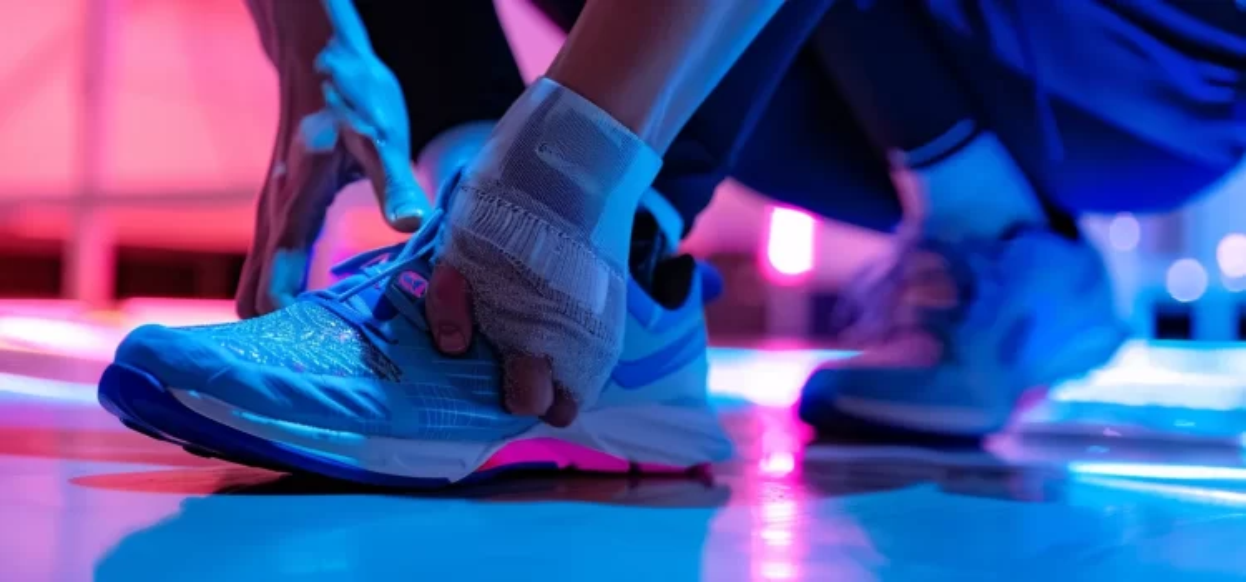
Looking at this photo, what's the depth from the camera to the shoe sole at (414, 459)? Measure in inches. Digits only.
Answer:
24.6
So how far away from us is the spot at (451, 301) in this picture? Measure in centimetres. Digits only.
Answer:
62.3
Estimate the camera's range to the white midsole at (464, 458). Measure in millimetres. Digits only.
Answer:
640
